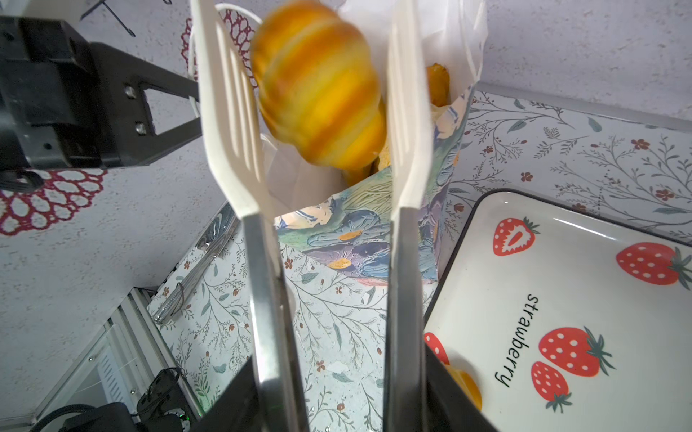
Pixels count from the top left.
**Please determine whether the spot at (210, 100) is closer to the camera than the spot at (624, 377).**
Yes

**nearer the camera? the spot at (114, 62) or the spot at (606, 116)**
The spot at (114, 62)

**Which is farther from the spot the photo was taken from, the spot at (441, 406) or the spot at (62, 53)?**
The spot at (62, 53)

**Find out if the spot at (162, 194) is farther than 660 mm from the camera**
No

